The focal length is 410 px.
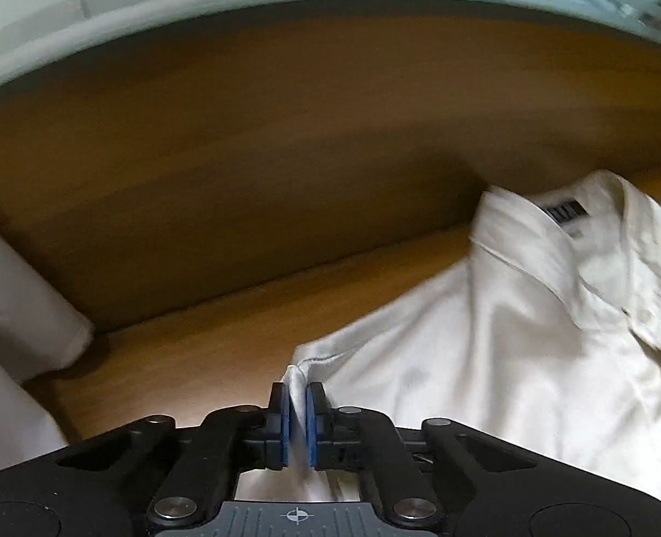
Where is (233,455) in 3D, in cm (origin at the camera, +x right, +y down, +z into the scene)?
(-2.0, 4.0, 7.8)

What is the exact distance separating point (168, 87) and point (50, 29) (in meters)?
0.051

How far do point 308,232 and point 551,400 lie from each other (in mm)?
144

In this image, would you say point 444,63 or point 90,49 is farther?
point 444,63

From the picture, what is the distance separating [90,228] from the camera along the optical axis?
0.153 m

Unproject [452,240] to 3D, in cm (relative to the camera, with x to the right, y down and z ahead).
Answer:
(7.2, -1.7, 23.0)

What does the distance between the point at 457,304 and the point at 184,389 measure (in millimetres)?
132

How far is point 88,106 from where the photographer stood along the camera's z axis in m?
0.117

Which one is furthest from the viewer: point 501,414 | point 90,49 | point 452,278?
point 452,278

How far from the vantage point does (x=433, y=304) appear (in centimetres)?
19.1

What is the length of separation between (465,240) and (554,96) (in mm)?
104

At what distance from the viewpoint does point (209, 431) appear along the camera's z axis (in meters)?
0.083

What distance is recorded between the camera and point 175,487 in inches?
2.37

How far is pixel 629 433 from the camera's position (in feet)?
0.475

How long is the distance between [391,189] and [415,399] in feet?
0.342

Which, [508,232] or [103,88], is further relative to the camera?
[508,232]

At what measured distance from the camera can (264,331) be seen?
0.181 m

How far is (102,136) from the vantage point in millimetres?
128

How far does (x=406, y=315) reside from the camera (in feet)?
0.617

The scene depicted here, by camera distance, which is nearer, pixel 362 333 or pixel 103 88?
pixel 103 88

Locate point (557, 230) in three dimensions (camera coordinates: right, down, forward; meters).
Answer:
(0.121, -0.021, 0.189)

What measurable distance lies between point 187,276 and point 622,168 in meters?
0.342

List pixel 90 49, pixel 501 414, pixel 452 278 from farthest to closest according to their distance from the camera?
pixel 452 278 → pixel 501 414 → pixel 90 49
